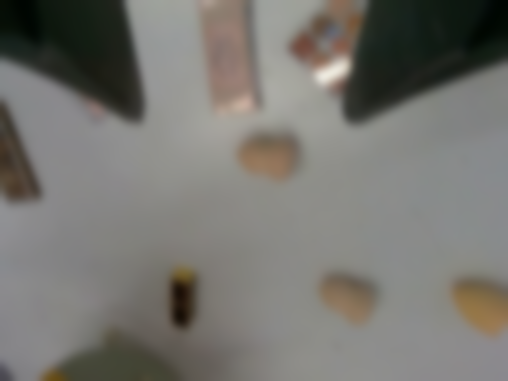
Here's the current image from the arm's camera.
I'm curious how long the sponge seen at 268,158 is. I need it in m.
0.06 metres

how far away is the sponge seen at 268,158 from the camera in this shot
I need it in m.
0.33 metres

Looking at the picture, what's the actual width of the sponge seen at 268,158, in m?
0.03 metres

